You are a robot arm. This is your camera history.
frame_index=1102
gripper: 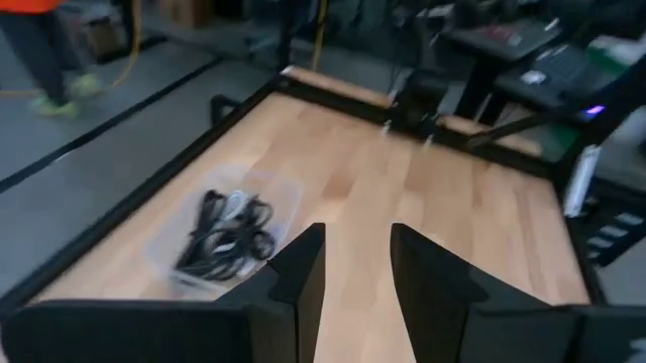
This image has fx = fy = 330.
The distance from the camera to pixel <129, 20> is 2.96 m.
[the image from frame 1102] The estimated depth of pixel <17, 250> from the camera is 1.46 m.
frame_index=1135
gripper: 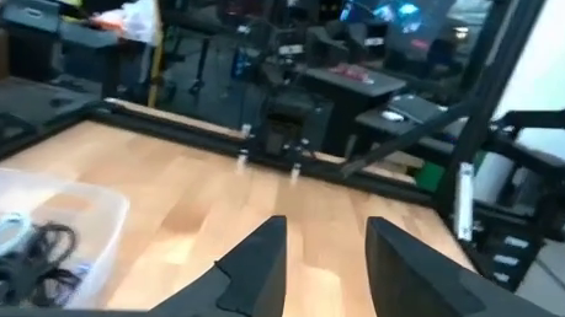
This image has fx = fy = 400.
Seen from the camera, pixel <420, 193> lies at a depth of 0.87 m.
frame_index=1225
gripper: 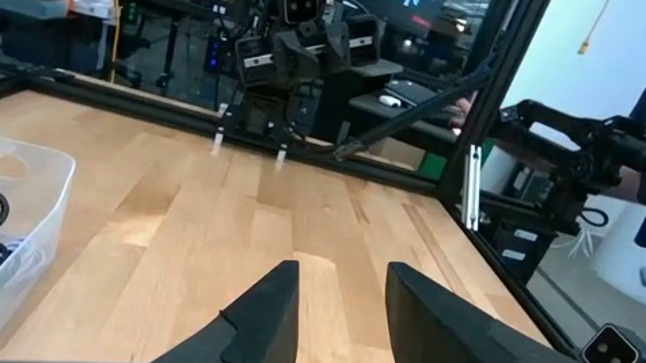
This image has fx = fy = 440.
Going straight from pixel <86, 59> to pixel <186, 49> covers 0.76 m.
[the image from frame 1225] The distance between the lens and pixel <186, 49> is 3.39 m.
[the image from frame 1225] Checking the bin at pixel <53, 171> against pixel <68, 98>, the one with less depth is the bin at pixel <53, 171>.
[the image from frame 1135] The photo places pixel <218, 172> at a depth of 0.74 m.
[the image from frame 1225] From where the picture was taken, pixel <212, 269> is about 0.41 m away.
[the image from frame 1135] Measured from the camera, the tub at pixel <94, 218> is 0.51 m away.
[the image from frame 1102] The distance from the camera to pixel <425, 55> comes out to 0.82 m.
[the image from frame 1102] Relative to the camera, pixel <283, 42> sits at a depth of 2.66 m.
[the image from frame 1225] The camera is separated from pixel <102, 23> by 2.65 m.
